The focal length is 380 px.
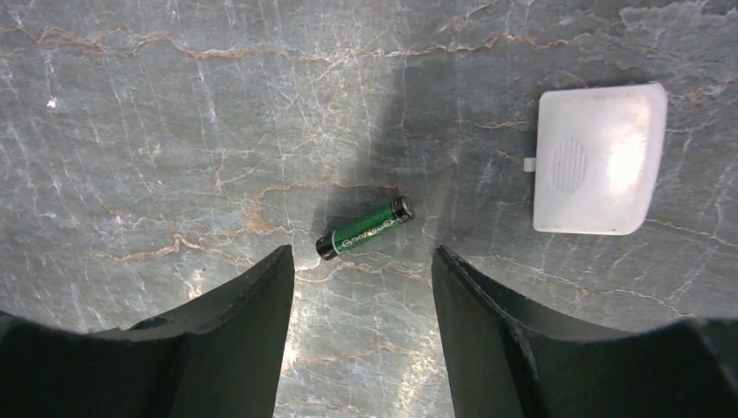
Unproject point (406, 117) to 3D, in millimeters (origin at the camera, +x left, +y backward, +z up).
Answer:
(-14, -133, 33)

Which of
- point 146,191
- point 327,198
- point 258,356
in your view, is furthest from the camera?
point 146,191

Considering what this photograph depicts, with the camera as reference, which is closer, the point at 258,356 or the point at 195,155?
the point at 258,356

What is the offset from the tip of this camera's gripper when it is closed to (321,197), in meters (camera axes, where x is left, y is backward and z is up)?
(0.017, -0.006, 0.022)

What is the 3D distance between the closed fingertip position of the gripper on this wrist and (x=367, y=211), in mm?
17

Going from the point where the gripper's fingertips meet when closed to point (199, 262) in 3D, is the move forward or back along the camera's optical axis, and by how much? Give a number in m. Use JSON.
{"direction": "forward", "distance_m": 0.038}

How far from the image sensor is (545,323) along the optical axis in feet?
0.25

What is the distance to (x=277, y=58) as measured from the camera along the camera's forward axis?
13.5 centimetres

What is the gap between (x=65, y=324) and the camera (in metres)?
0.24

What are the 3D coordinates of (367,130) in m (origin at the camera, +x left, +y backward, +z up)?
(0.000, -0.139, 0.029)

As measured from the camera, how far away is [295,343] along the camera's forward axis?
19.5 centimetres

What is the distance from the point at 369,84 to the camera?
131mm

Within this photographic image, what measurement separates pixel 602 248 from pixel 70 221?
9.87 inches

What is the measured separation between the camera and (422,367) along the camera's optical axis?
7.15 inches

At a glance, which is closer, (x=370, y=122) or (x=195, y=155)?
(x=370, y=122)

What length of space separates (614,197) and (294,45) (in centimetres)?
12.0

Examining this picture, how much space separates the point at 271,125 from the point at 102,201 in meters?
0.11

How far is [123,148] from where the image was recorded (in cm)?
16.8

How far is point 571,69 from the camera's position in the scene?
11.5 cm

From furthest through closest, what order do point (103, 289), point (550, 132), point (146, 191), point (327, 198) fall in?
1. point (103, 289)
2. point (146, 191)
3. point (327, 198)
4. point (550, 132)

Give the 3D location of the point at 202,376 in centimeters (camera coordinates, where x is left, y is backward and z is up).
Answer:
(2.9, -6.6, -2.9)

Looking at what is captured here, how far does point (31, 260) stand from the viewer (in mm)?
219

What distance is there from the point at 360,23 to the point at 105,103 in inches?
4.61

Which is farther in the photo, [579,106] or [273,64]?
[273,64]

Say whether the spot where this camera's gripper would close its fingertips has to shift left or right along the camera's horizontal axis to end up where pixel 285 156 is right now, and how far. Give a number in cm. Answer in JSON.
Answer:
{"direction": "left", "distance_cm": 3.1}

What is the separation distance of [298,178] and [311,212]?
0.02 m

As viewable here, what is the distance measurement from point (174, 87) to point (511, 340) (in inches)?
5.92
